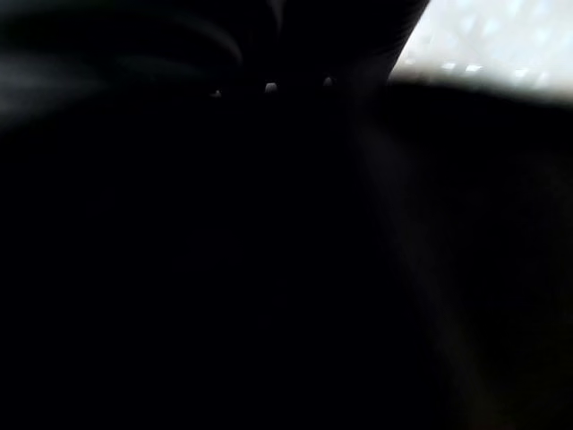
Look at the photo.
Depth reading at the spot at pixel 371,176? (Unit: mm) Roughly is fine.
About 69 millimeters.
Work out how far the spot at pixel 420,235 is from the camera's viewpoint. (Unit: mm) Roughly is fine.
Somewhere near 68 millimeters.
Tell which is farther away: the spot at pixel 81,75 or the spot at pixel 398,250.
It would be the spot at pixel 81,75.
